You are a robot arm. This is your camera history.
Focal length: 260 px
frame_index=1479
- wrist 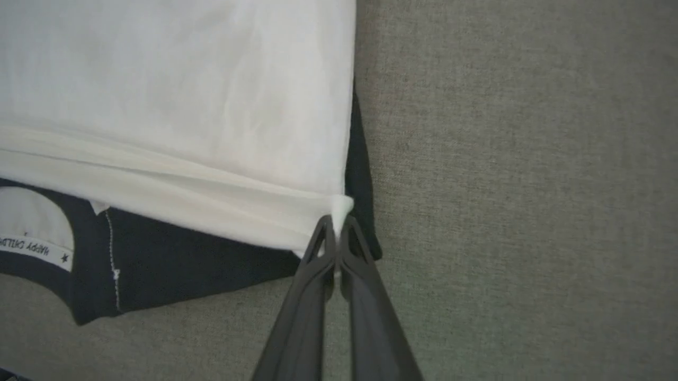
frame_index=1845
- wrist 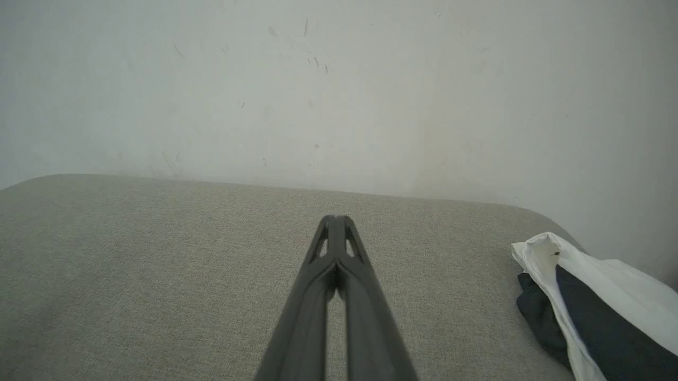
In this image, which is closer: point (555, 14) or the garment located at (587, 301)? garment located at (587, 301)
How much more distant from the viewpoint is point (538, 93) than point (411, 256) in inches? 5.1
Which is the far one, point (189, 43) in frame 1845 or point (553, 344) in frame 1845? point (189, 43) in frame 1845
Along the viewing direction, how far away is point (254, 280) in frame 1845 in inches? 10.7
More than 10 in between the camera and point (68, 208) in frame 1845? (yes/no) yes
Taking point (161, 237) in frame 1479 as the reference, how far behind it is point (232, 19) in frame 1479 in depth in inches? 0.8
